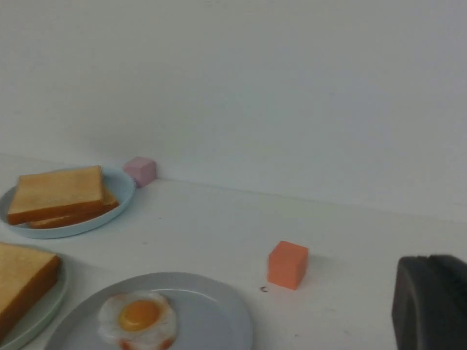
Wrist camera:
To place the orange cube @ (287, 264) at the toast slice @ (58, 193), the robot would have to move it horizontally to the left in the image.
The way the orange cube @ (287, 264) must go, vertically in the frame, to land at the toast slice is up.
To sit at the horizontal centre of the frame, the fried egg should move right.
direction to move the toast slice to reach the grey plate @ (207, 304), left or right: right
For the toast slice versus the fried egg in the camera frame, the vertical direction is up.
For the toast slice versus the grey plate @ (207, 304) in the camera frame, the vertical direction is up.
